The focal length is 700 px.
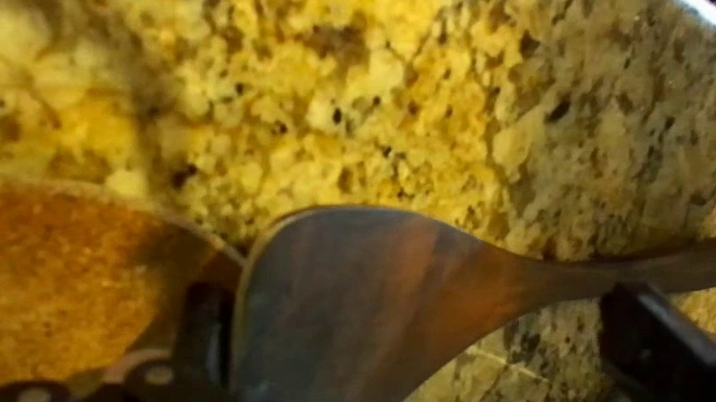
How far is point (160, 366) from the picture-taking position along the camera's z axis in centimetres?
11.3

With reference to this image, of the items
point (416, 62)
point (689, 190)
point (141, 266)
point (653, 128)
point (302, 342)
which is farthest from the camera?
point (689, 190)

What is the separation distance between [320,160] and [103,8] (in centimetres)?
6.7

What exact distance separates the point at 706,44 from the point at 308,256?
0.694 ft

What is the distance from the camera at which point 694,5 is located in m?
0.291

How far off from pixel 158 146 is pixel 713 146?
0.263 metres

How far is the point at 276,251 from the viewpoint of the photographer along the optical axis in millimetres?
169

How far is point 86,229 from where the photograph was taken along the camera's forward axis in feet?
0.448

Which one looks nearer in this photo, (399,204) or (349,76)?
(349,76)

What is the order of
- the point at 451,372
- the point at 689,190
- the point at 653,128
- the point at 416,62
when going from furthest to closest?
the point at 689,190 → the point at 653,128 → the point at 451,372 → the point at 416,62

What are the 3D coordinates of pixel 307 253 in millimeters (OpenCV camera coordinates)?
(-13, 13, 175)

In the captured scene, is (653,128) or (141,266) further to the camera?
(653,128)

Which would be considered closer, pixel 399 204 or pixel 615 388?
pixel 399 204

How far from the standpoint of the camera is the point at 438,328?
0.216m

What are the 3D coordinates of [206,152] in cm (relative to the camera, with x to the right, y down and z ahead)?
(-3.5, -1.1, 16.3)

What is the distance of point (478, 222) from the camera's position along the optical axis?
0.232m

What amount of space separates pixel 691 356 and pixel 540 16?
13.1 cm

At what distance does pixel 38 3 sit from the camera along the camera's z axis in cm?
13.3

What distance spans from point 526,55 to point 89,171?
0.471ft

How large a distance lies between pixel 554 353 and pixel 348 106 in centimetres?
14.8

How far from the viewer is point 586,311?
28.9 centimetres

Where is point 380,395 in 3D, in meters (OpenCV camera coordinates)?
(0.006, 0.058, 0.207)

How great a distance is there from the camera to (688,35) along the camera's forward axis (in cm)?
29.1
